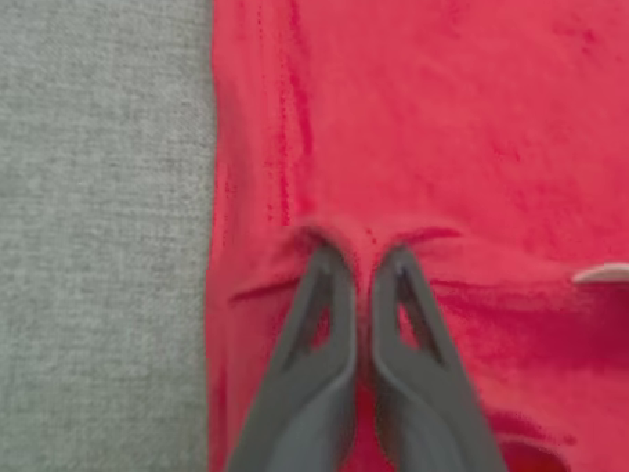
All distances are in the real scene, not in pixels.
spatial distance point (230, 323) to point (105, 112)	5 centimeters
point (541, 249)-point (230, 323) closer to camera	point (230, 323)
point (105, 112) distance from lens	14 centimeters
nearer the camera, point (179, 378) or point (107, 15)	point (179, 378)
